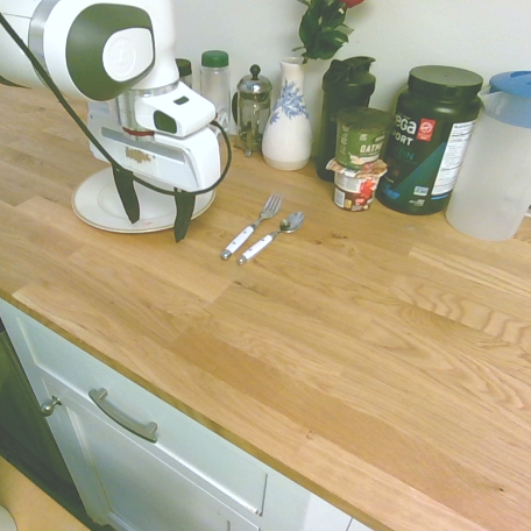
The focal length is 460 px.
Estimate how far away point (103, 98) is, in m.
0.443
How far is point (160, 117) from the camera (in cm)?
51.6
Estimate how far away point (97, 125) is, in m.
0.607
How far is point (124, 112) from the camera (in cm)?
52.9
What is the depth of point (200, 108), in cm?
52.6
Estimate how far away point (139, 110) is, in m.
0.519
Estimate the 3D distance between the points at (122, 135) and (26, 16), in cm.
19.5
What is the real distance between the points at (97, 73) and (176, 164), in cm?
16.7
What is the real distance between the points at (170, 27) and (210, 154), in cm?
14.1
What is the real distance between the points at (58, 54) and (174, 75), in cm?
15.0
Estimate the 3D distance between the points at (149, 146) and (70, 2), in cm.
19.8
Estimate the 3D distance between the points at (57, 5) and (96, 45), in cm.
5.0
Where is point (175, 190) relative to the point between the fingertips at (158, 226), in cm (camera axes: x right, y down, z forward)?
3.3, -4.2, -7.9
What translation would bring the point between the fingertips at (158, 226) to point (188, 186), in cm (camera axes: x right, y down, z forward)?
5.0, -4.4, -9.2
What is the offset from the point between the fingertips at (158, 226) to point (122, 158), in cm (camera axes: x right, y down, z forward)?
-3.9, -8.6, -6.6
